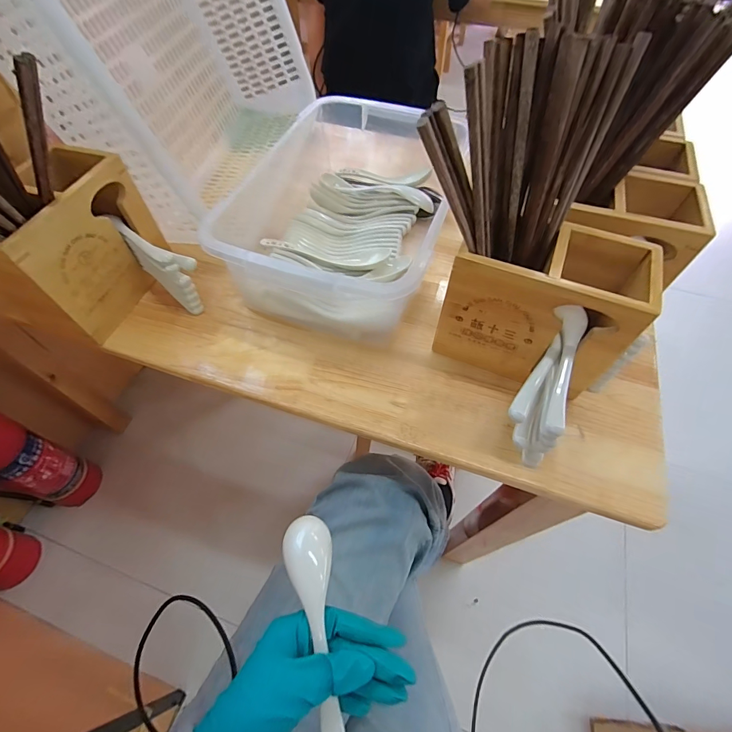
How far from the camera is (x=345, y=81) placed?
48.78 inches

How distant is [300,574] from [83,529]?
1060 mm

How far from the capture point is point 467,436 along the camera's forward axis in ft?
1.296

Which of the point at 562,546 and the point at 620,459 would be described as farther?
the point at 562,546

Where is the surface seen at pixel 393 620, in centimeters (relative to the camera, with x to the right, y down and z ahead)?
(3.2, 29.5, 43.7)

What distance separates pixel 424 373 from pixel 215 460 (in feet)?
3.244

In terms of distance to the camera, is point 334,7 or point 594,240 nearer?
point 594,240

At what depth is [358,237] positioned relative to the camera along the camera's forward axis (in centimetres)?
54.3

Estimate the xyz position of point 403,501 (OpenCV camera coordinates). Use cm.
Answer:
(4.5, 16.1, 44.9)

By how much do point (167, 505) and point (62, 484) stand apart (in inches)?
11.06

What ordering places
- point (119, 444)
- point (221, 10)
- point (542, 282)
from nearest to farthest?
point (542, 282) → point (221, 10) → point (119, 444)

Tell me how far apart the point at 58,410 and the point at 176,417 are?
0.289 m

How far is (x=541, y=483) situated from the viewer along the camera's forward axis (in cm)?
36.9

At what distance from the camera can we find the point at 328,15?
113.8 centimetres

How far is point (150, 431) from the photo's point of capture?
1.149 meters

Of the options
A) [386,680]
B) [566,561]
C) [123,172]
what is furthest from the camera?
[566,561]

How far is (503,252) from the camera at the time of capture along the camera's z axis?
360 mm

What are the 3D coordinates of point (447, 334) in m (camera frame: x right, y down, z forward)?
(0.091, -0.035, 0.420)

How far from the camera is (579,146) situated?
0.309m

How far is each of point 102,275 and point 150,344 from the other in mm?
92

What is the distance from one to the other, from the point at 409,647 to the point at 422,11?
5.061ft

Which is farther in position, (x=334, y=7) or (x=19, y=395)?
(x=334, y=7)

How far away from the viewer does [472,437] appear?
1.295 feet
